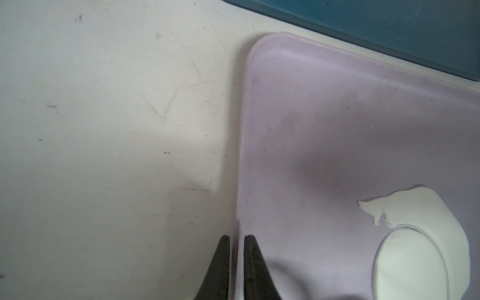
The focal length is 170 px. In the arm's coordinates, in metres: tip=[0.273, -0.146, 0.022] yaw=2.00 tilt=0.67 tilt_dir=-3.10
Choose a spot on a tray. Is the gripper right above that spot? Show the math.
Tray: at (311, 104)
Spot straight below the gripper: (234, 237)
Gap right in the picture ≈ 0.061 m
Gap up in the picture ≈ 0.084 m
Picture right, in the arm's axes = (cos(yaw), sin(yaw)) = (cos(2.00), sin(2.00)) = (-0.416, 0.909)
Picture up, in the arm's axes = (-sin(yaw), cos(yaw)) = (-0.909, -0.416)
Move = gap right × picture right + gap up × picture up = 0.061 × (-0.416, 0.909) + 0.084 × (-0.909, -0.416) = (-0.102, 0.021) m
New position = tip + move = (0.273, -0.146) + (-0.102, 0.021) = (0.171, -0.125) m
Distance to move = √((-0.102)² + 0.021²) = 0.104 m
Lined up (within 0.02 m)? 0.104 ≥ 0.02, so no
